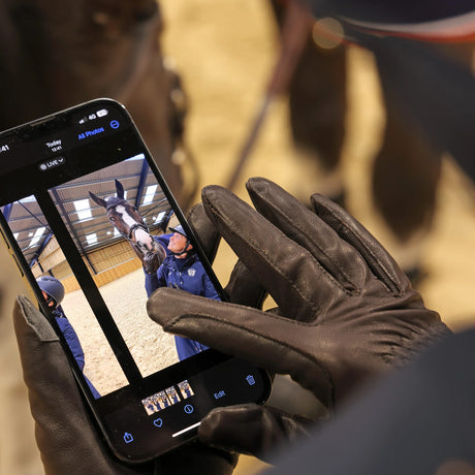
For a 20 centimeters opening, is the brown leather glove at 309,294 narrow enough? Yes
